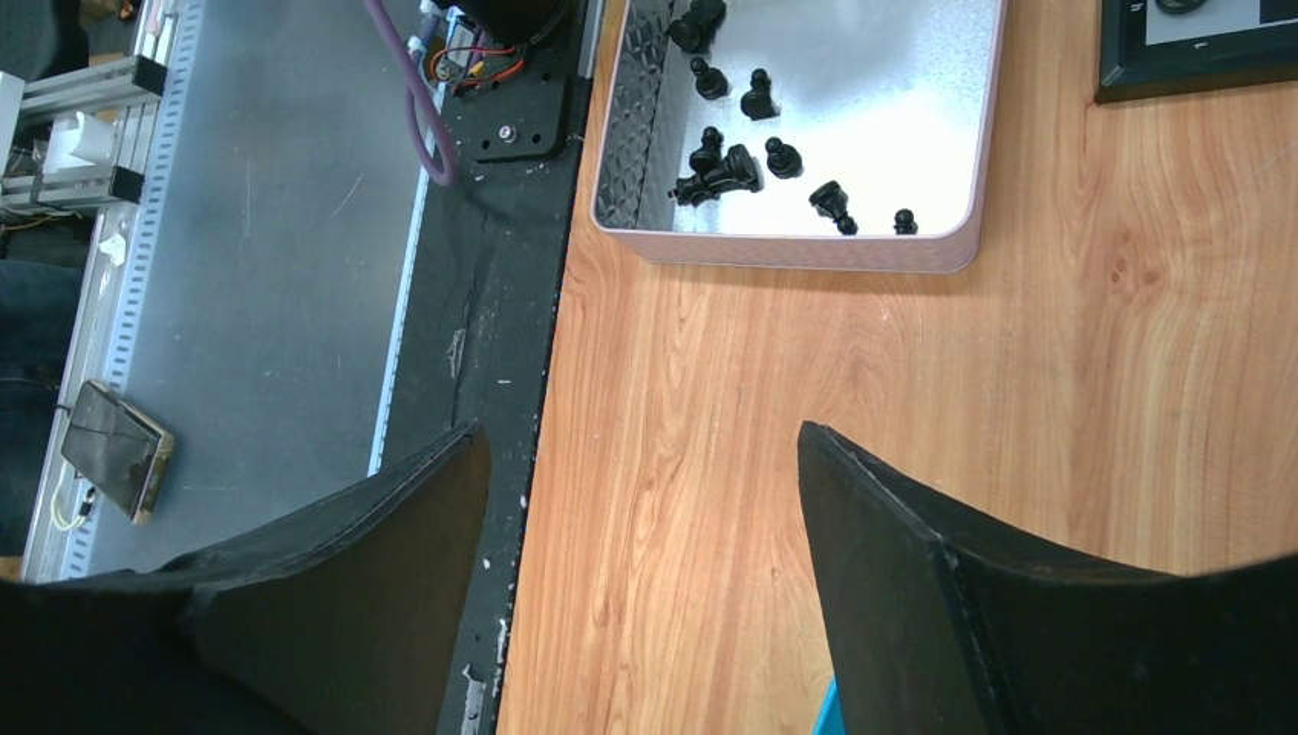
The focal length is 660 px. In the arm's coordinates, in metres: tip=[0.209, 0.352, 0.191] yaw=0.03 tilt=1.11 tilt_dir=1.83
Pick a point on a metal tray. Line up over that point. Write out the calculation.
Metal tray: at (880, 65)
Spot straight below the gripper: (793, 466)
Error right in the image: about 0.052 m
Error up in the image: about 0.190 m
Image right, in the arm's axes = (cos(yaw), sin(yaw)) = (cos(0.03), sin(0.03)) = (1.000, 0.030)
Image up, in the arm's axes = (-sin(yaw), cos(yaw)) = (-0.030, 1.000)
Move = error right * image right + error up * image up = 0.052 * (1.000, 0.030) + 0.190 * (-0.030, 1.000) = (0.046, 0.192) m
Target = tip + move = (0.209, 0.352) + (0.046, 0.192) = (0.255, 0.544) m
Distance to move = sqrt(0.046^2 + 0.192^2) = 0.197 m
Lined up already (within 0.02 m)? 0.197 >= 0.02, so no
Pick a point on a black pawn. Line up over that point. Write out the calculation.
Black pawn: at (781, 153)
Spot straight below the gripper: (793, 466)
Error right in the image: about 0.004 m
Error up in the image: about 0.148 m
Image right, in the arm's axes = (cos(yaw), sin(yaw)) = (cos(0.03), sin(0.03)) = (1.000, 0.030)
Image up, in the arm's axes = (-sin(yaw), cos(yaw)) = (-0.030, 1.000)
Move = error right * image right + error up * image up = 0.004 * (1.000, 0.030) + 0.148 * (-0.030, 1.000) = (0.000, 0.148) m
Target = tip + move = (0.209, 0.352) + (0.000, 0.148) = (0.209, 0.500) m
Distance to move = sqrt(0.000^2 + 0.148^2) = 0.148 m
Lined up already (within 0.02 m)? 0.148 >= 0.02, so no
